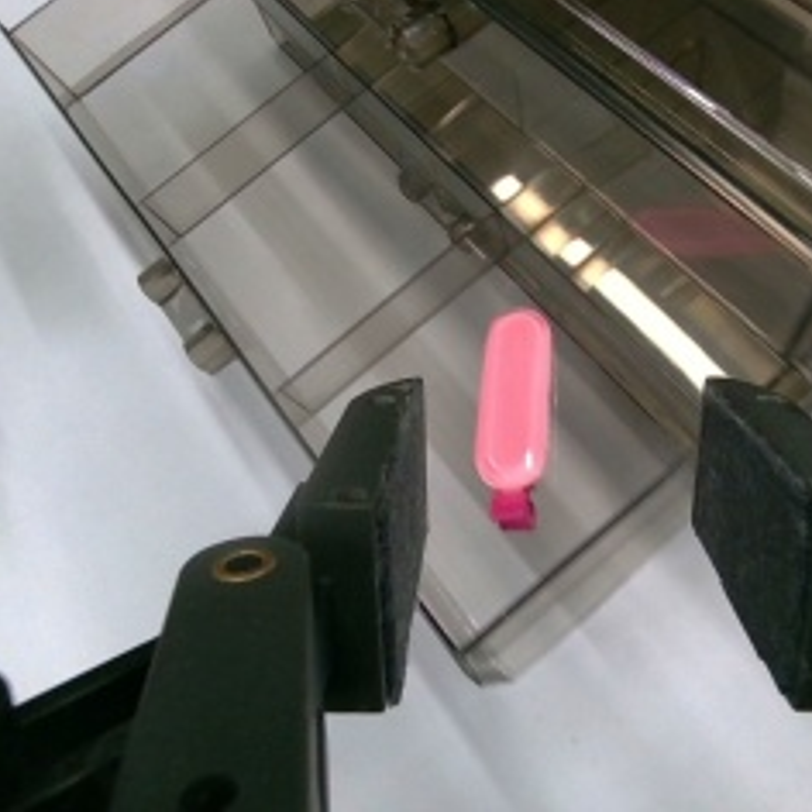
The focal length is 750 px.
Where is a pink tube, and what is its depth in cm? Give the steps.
Position in the image: (514, 424)
Opposite edges: (507, 528), (519, 311)
Size in pixels = √((519 − 507)² + (528 − 311)²) = 217 px
Actual size ≈ 5.0 cm
Depth = focal length × actual size ÷ size in pixels = 750 × 5.0 ÷ 217 = 17.3 cm
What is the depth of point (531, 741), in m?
0.18
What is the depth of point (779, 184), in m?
0.11
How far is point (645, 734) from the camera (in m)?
0.17
